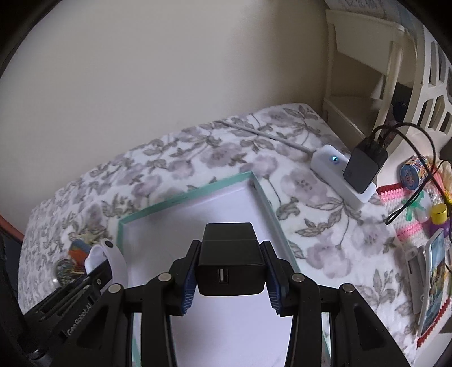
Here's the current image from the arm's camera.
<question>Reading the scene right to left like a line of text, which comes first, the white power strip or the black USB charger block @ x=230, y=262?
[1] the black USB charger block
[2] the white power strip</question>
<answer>[2] the white power strip</answer>
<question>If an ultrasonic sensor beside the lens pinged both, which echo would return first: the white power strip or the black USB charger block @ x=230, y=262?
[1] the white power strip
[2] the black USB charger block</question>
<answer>[2] the black USB charger block</answer>
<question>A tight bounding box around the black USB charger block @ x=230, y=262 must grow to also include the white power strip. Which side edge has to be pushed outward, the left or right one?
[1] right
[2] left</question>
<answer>[1] right</answer>
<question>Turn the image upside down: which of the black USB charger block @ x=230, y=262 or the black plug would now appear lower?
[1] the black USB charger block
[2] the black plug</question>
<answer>[2] the black plug</answer>
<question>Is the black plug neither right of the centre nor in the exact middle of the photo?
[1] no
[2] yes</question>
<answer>[1] no</answer>
